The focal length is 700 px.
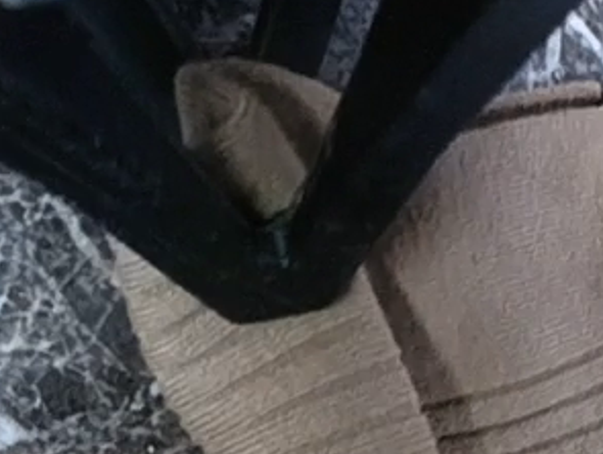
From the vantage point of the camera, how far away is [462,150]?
4.43 inches

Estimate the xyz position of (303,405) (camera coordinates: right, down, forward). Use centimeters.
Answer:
(0.0, 2.2, 8.6)

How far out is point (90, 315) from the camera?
3.95 inches

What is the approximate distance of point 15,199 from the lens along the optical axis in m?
0.096

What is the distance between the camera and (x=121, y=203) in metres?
0.056

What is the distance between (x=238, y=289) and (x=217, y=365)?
1.5 centimetres

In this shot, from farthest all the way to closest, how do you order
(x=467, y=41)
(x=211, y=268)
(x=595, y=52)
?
(x=595, y=52)
(x=211, y=268)
(x=467, y=41)

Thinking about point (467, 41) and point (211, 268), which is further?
point (211, 268)

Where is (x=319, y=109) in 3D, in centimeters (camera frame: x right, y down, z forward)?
(0.2, -1.3, 7.7)

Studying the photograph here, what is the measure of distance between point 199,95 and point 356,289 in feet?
0.104

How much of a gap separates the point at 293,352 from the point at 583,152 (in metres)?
0.069

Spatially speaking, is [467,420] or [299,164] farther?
[467,420]

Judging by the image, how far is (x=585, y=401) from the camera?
12.0cm

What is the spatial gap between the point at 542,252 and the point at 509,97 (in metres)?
0.028

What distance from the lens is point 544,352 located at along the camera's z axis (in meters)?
0.118

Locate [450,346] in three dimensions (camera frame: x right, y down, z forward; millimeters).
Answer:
(24, 20, 112)

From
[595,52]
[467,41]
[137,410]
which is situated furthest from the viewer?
[595,52]

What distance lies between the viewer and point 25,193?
97 millimetres

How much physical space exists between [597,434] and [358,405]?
61mm

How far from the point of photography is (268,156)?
0.074m

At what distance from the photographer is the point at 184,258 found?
6.9 cm

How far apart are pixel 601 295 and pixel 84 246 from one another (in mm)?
91

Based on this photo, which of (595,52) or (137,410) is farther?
(595,52)
